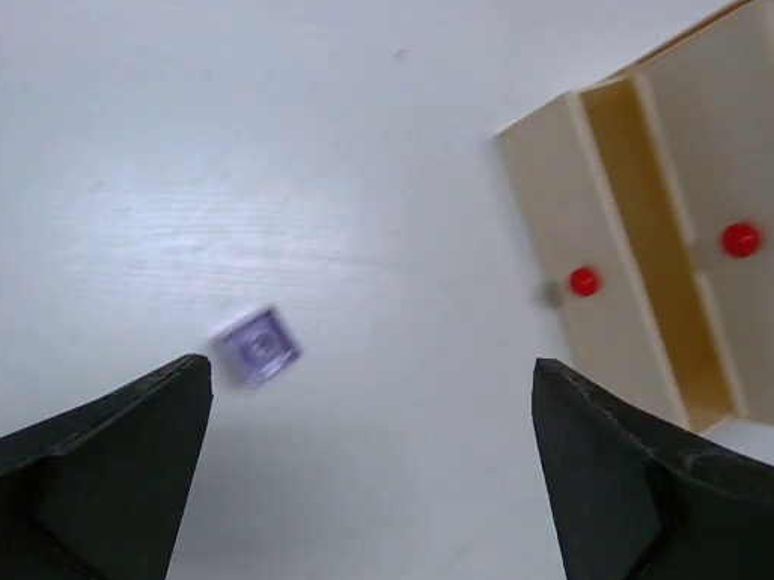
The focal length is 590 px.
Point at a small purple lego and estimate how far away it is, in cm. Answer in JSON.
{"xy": [258, 344], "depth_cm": 30.1}
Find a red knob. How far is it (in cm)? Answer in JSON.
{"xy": [740, 241], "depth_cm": 32.0}
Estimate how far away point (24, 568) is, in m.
0.076
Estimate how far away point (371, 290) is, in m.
0.366
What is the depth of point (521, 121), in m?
0.383
